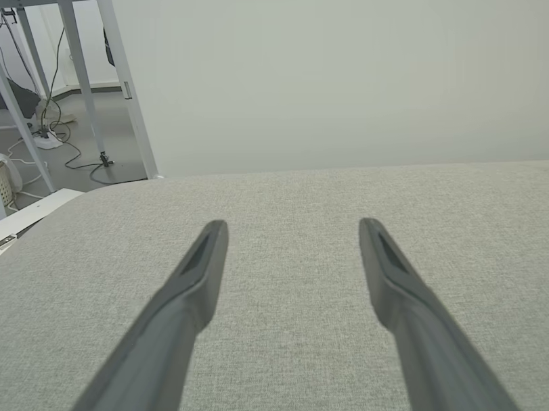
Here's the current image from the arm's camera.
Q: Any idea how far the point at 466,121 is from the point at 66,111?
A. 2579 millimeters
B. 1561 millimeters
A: A.
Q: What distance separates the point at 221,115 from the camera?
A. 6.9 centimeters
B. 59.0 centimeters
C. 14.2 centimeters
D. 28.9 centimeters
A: B.
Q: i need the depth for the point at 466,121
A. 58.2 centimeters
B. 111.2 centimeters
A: A.
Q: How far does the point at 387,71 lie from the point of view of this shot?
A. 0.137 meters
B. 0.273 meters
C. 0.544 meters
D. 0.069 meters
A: C.
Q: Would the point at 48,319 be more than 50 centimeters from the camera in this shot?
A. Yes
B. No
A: B.
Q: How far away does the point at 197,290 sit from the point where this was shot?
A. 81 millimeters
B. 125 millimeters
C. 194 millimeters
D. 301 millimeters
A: A.
